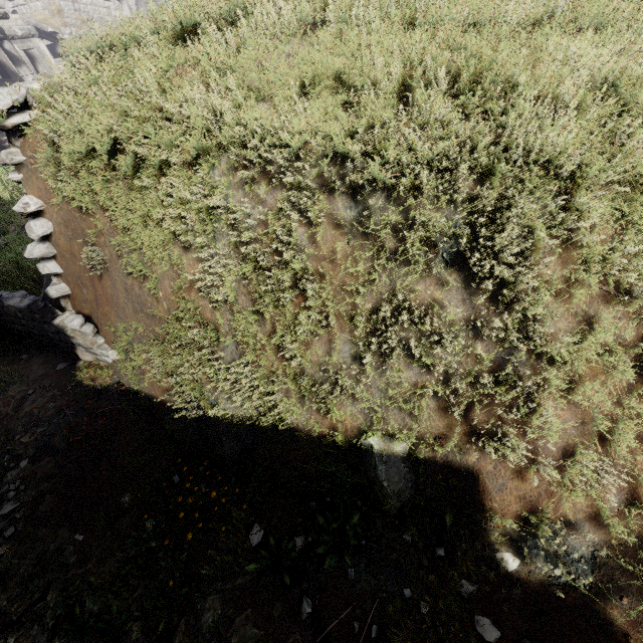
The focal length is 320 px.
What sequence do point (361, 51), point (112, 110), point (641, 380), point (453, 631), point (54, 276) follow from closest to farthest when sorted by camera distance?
point (453, 631), point (641, 380), point (361, 51), point (112, 110), point (54, 276)

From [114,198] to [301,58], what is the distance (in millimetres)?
2155

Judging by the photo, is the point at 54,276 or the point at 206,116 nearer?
the point at 206,116

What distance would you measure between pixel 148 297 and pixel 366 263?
2.18m

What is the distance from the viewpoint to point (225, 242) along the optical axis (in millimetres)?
2832

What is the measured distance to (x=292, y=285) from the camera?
8.84 ft

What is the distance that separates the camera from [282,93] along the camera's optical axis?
244 cm

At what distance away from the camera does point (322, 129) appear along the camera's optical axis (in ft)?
7.72

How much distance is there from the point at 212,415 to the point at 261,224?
1.75 m

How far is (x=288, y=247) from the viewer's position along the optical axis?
8.39 feet

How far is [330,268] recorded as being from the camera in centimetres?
257

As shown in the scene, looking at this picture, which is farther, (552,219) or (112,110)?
(112,110)

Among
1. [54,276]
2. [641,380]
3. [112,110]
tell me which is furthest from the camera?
[54,276]

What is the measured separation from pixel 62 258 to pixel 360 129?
13.2ft

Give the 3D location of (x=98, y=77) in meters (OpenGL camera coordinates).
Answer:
(-1.99, 2.17, -2.87)

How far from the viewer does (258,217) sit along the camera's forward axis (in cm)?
256

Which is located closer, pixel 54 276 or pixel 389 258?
pixel 389 258

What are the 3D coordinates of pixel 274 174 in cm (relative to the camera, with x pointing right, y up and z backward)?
(-36, 113, -247)

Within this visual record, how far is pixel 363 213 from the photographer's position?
8.02 ft

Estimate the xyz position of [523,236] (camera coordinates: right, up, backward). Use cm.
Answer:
(139, 58, -220)

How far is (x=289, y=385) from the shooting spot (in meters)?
2.71

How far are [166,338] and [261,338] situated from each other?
3.94 ft

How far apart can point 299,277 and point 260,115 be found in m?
1.28
